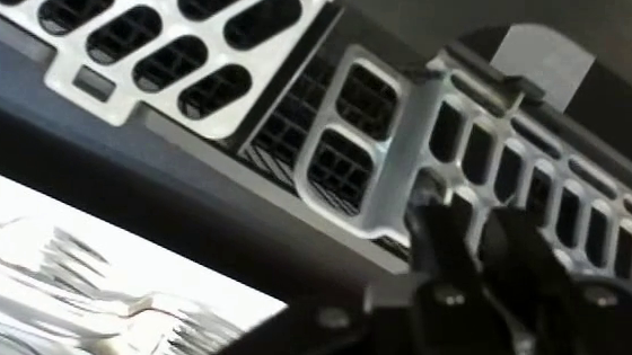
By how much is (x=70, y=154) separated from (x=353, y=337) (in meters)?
0.303

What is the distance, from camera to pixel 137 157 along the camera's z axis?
39.7 centimetres

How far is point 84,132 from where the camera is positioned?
1.284ft

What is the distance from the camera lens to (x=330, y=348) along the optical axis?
113 millimetres

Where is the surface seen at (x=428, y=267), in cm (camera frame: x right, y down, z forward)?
(2.0, 1.6, 14.5)

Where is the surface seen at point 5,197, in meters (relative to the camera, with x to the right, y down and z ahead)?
(-0.134, 0.009, 0.358)

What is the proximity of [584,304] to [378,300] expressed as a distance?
0.106ft

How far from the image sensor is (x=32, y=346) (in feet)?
1.320

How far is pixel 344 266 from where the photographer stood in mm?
424

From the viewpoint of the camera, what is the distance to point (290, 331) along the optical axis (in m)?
0.117

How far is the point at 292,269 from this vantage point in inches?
16.58

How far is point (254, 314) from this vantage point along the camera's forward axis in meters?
0.403

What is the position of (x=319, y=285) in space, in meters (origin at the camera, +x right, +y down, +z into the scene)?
(0.002, 0.056, 0.425)

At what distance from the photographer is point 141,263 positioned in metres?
0.386
